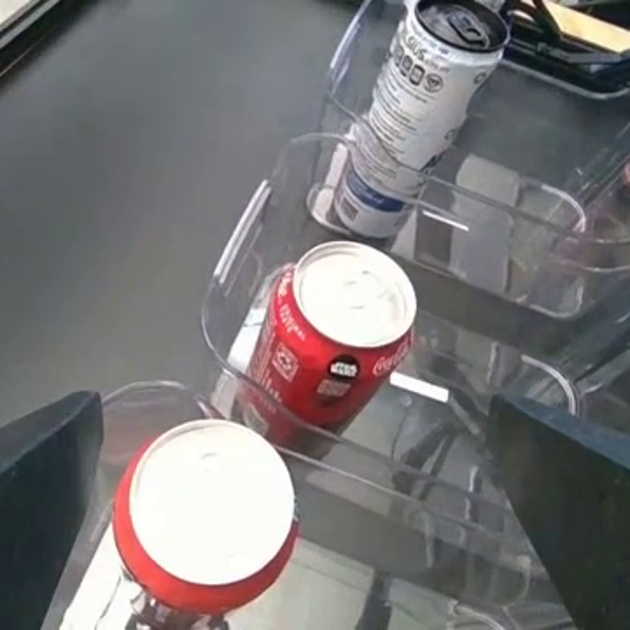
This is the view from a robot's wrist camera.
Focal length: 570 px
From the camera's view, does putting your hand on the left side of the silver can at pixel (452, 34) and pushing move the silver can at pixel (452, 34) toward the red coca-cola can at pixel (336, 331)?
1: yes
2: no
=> 2
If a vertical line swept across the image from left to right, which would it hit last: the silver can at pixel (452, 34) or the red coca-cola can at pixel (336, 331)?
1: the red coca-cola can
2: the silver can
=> 2
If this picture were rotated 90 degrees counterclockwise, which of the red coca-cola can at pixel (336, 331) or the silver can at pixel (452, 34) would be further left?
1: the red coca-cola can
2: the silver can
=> 2
